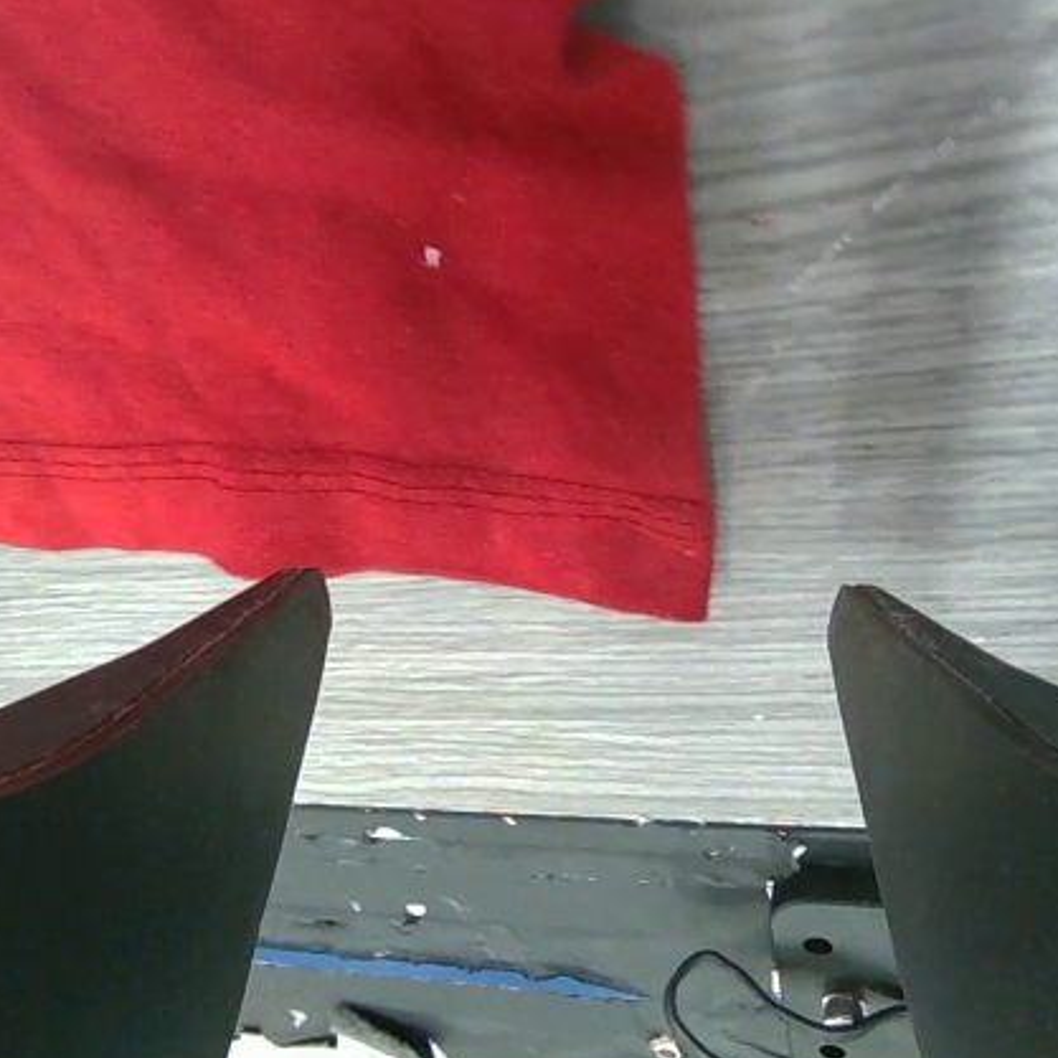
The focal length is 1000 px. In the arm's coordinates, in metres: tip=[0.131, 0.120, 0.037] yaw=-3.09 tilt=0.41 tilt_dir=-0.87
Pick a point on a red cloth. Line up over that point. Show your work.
Red cloth: at (229, 222)
Going straight down, the gripper lands at: (612, 513)
Offset right in the image ≈ -0.063 m
Offset up in the image ≈ 0.046 m
Image right, in the arm's axes = (cos(yaw), sin(yaw)) = (cos(-3.09), sin(-3.09)) = (-0.999, -0.052)
Image up, in the arm's axes = (-sin(yaw), cos(yaw)) = (0.052, -0.999)
Move = offset right × image right + offset up × image up = -0.063 × (-0.999, -0.052) + 0.046 × (0.052, -0.999) = (0.065, -0.043) m
Target = tip + move = (0.131, 0.120) + (0.065, -0.043) = (0.196, 0.077) m
Distance to move = √(0.065² + (-0.043)²) = 0.078 m
Already lined up (within 0.02 m)? 0.078 ≥ 0.02, so no
